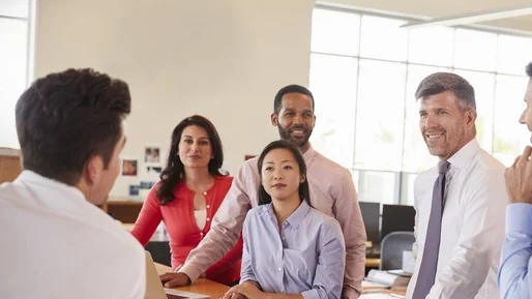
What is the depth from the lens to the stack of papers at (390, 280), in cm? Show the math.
Edge pixels: (367, 274), (408, 283)
True size parallel to the image plane ≈ 33.4 cm
Size in pixels = √((408 − 367)² + (283 − 274)²) = 42 px
Focal length ≈ 740 px
Distance = focal length × true size / size in pixels = 740 × 33.4 / 42 = 588.5 cm
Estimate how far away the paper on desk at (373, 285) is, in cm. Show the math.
Edge pixels: (362, 287), (387, 287)
True size parallel to the image plane ≈ 20.0 cm
Size in pixels = 387 − 362 = 25 px
Distance = focal length × true size / size in pixels = 740 × 20.0 / 25 = 592.0 cm
